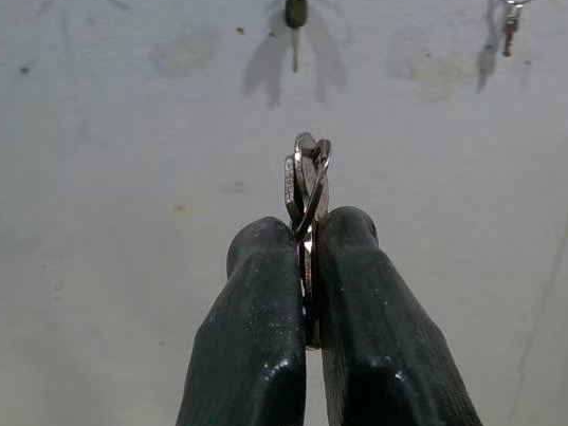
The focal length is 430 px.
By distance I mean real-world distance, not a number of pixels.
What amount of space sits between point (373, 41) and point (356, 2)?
0.044 m

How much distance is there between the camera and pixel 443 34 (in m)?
0.468

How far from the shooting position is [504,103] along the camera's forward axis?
1.656 feet

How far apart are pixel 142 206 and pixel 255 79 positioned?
21.0 centimetres

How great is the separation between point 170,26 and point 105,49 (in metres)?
0.074

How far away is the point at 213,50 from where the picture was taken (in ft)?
1.509

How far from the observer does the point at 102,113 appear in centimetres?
48.4

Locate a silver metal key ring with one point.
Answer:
(306,178)

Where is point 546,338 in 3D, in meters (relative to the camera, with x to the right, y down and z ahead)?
(0.419, 0.201, 0.693)

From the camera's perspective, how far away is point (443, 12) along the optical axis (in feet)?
1.501

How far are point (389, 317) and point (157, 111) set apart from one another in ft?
1.539

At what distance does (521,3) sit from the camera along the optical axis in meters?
0.456

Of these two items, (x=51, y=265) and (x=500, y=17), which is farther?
(x=51, y=265)

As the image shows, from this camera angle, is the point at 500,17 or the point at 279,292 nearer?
the point at 279,292

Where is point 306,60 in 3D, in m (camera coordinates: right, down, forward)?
(0.024, -0.165, 0.470)

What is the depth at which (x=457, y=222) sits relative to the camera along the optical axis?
22.66 inches

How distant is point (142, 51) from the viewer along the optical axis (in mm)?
457

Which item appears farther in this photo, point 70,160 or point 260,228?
point 70,160
